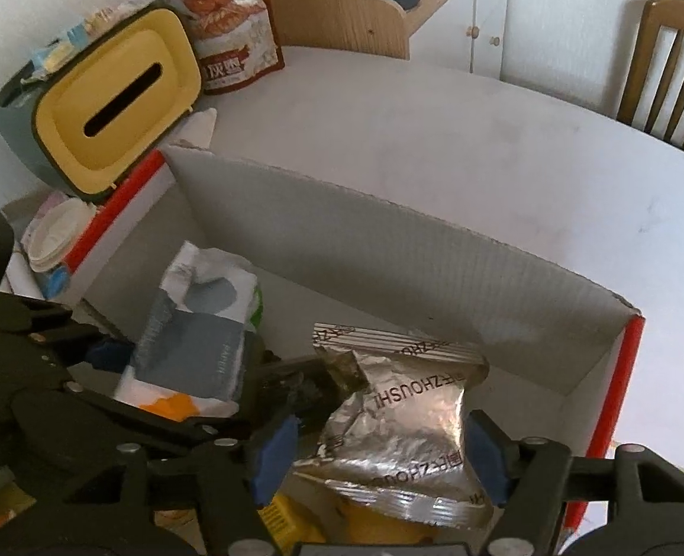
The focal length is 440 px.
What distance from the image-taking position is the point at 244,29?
1.345 feet

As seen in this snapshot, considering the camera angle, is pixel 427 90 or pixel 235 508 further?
pixel 427 90

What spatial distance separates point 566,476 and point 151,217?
26.4 centimetres

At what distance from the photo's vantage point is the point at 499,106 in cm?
38.7

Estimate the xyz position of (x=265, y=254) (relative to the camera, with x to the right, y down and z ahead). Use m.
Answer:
(-0.052, -0.016, 0.298)

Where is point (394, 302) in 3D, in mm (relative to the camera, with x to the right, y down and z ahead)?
(31, 14, 257)

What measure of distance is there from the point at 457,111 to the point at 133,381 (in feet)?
1.163

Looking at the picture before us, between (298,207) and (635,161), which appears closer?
(298,207)

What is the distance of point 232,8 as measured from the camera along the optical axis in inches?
15.25

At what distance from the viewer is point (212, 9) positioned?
382 mm

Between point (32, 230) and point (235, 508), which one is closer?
point (235, 508)

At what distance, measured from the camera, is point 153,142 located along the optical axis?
0.403 metres

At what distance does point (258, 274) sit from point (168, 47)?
10.02 inches

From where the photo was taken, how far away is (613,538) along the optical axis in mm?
48

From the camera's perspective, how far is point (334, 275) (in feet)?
0.884

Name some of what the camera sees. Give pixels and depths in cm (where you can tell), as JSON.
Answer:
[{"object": "yellow tissue box", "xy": [114, 109], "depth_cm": 35.0}, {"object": "snack bag", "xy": [209, 9], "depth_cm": 38.0}, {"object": "silver foil pouch", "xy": [404, 423]}]

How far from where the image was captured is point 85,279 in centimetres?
22.8

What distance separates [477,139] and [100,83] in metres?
0.339
